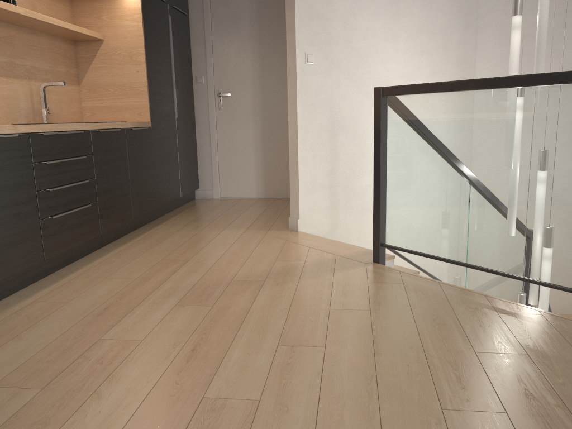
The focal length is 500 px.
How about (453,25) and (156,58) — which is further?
(453,25)

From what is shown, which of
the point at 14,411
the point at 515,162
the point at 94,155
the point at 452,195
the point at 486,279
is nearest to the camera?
the point at 14,411

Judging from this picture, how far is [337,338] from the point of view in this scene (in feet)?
6.32

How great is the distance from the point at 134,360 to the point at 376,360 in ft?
2.85

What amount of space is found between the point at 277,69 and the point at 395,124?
271cm

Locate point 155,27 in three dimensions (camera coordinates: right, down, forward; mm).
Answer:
(-1118, -1601, 4244)

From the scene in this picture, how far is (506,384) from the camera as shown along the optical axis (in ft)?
5.16

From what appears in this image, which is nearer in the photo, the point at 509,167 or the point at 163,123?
the point at 509,167

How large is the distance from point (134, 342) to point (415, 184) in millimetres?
1597

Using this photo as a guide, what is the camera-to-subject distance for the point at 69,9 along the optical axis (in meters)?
4.00

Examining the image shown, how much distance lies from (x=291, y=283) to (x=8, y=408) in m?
1.41

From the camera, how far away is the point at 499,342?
1.86 meters

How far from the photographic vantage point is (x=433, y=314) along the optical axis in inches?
84.2

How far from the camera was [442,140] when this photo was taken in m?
2.46

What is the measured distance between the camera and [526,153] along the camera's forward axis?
2.14 meters

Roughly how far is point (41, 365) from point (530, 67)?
4850mm

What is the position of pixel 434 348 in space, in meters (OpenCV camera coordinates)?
(0.55, 0.49, 1.83)

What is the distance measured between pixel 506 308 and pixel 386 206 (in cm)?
87

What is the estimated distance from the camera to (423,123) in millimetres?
2540

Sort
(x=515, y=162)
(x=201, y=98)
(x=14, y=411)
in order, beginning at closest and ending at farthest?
(x=14, y=411) → (x=515, y=162) → (x=201, y=98)

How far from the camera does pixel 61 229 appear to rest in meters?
2.87

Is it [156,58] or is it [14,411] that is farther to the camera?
[156,58]

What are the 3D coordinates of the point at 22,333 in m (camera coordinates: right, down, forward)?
(-1.09, 0.49, 2.05)
